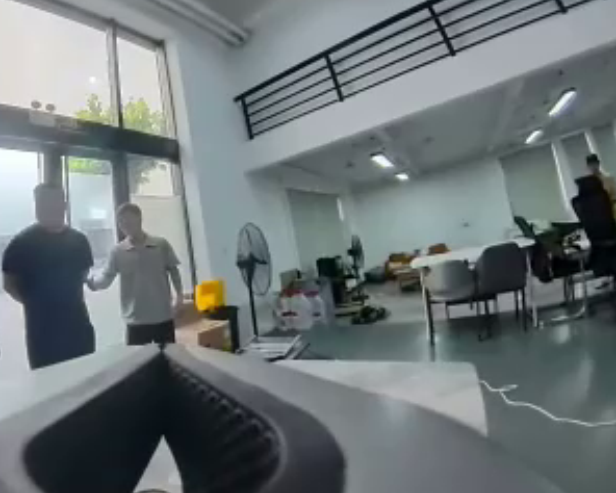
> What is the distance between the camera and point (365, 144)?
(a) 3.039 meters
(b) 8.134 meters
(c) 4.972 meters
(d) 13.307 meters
c
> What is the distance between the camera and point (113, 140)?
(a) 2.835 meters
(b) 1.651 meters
a
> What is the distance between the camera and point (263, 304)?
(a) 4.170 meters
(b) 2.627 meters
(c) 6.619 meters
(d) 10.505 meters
a
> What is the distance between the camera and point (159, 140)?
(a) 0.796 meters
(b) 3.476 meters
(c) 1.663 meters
b
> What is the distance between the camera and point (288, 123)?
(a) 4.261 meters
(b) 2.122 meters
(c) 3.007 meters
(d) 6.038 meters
a
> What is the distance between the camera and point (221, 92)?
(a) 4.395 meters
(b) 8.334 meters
a
